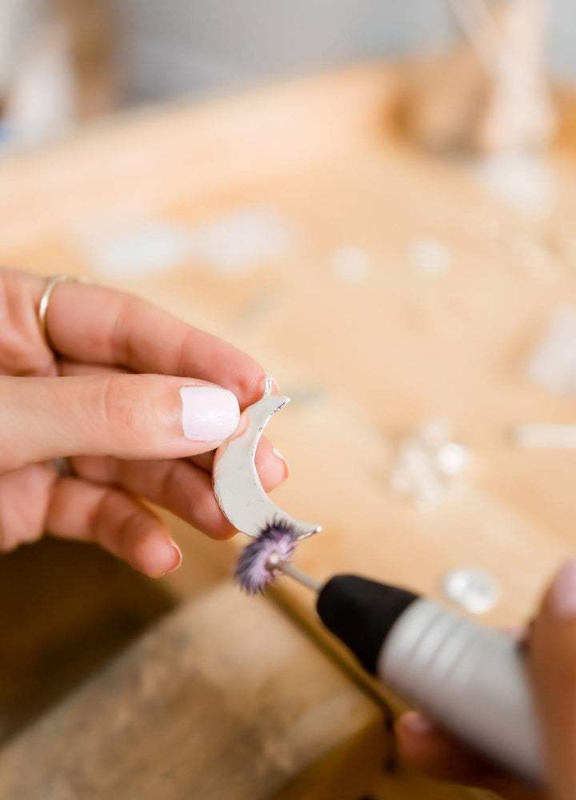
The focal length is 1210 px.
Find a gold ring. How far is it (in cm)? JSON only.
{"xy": [46, 302], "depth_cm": 30.2}
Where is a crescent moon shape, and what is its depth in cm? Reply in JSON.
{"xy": [246, 477], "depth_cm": 25.9}
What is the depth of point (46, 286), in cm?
30.3
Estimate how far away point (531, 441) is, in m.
0.355
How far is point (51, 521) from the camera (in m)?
0.323
